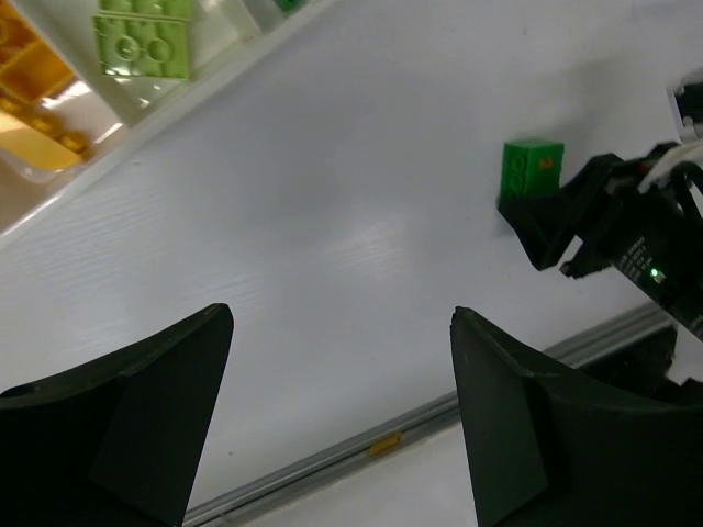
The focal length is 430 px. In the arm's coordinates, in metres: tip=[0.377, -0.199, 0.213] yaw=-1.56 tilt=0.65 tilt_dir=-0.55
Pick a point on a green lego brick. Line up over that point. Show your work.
Green lego brick: at (135, 46)
Spot straight below the gripper: (247, 205)
Offset right in the picture ≈ -0.060 m
Offset up in the picture ≈ 0.103 m
Picture right, in the arm's axes = (cos(yaw), sin(yaw)) = (cos(-1.56), sin(-1.56)) = (0.011, -1.000)
Picture up, in the arm's axes = (-sin(yaw), cos(yaw)) = (1.000, 0.011)
Move = offset right · picture right + offset up · picture up = -0.060 · (0.011, -1.000) + 0.103 · (1.000, 0.011) = (0.102, 0.061) m
New position = tip + move = (0.377, -0.199) + (0.102, 0.061) = (0.479, -0.138) m
Distance to move = √(0.102² + 0.061²) = 0.119 m
Lined up before moving (within 0.02 m)? 0.119 ≥ 0.02, so no
